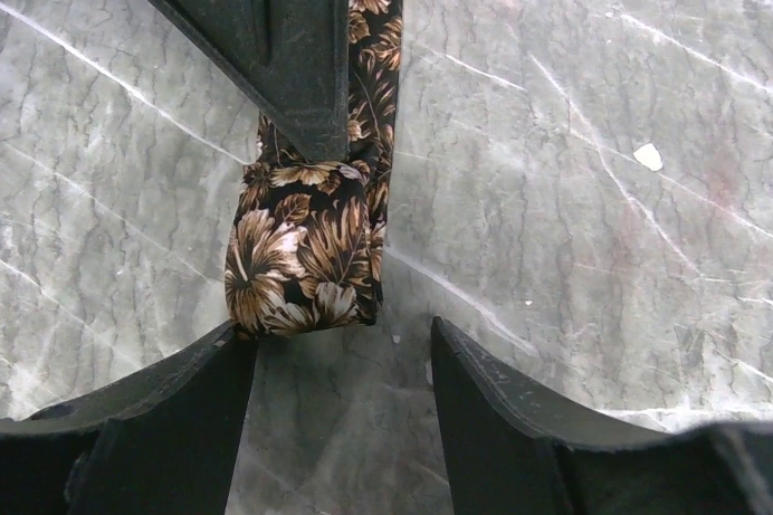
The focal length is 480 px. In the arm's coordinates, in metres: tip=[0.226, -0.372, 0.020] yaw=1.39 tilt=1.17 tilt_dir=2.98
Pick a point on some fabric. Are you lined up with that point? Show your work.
Fabric: pixel (309, 223)
Going straight down, the gripper lands at: (343, 327)
Gap right in the image ≈ -0.007 m
Gap up in the image ≈ 0.021 m
Image right, in the arm's axes = (cos(yaw), sin(yaw)) = (cos(1.39), sin(1.39)) = (0.180, 0.984)
Image up, in the arm's axes = (-sin(yaw), cos(yaw)) = (-0.984, 0.180)
Move = gap right * image right + gap up * image up = -0.007 * (0.180, 0.984) + 0.021 * (-0.984, 0.180) = (-0.022, -0.003) m
Target = tip + move = (0.226, -0.372) + (-0.022, -0.003) = (0.204, -0.375) m
Distance to move = sqrt((-0.022)^2 + (-0.003)^2) = 0.022 m
Lined up (within 0.02 m)? 0.022 >= 0.02, so no
